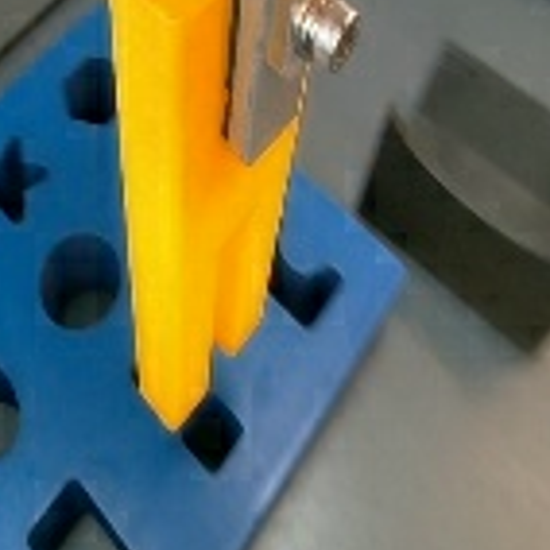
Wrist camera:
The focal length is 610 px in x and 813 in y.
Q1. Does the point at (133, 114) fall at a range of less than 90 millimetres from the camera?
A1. nope

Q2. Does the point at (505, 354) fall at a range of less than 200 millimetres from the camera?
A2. nope

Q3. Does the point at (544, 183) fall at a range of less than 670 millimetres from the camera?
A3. yep

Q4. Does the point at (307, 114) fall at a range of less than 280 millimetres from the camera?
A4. nope

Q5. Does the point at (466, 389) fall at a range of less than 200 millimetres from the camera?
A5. nope

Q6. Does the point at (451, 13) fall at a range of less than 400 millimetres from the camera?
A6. nope

